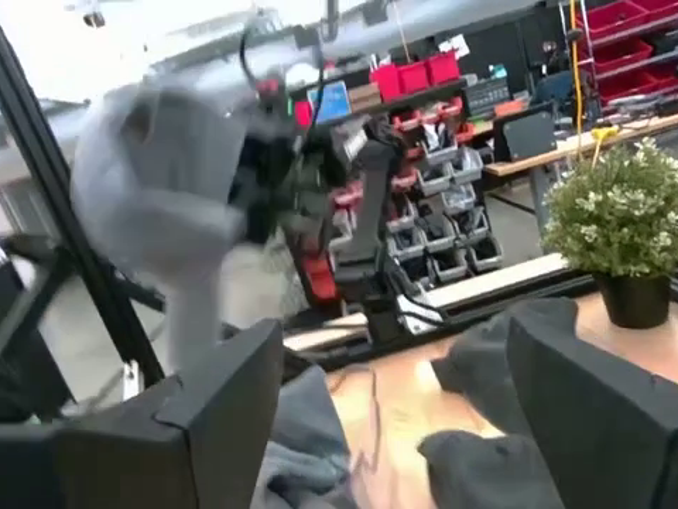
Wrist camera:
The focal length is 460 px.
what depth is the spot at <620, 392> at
2.6 inches, roughly.
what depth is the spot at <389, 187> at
29.4 inches, roughly.
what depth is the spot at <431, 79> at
85.4 inches, roughly.
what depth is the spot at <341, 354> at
26.8 inches, roughly.
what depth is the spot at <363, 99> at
86.3 inches, roughly.
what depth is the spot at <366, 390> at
23.8 inches, roughly.
